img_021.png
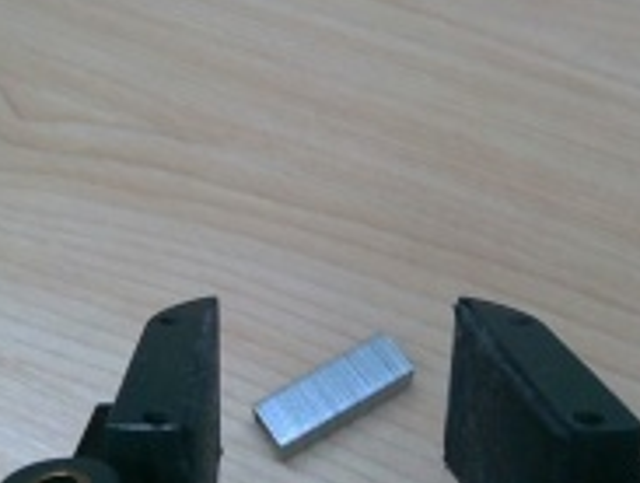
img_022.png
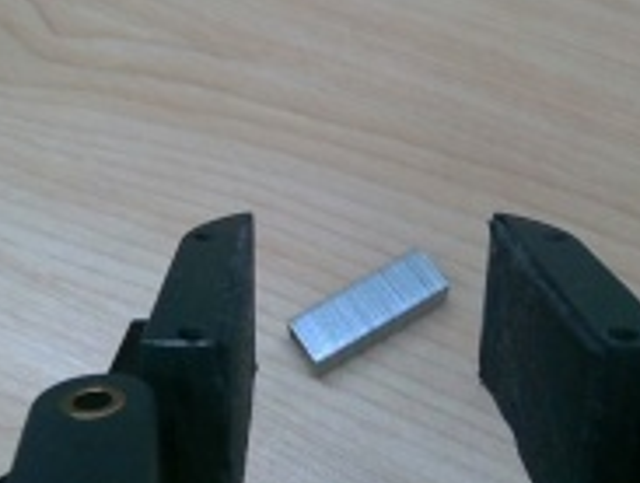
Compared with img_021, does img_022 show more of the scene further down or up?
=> Down
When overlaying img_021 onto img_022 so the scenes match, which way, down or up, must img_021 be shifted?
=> Up
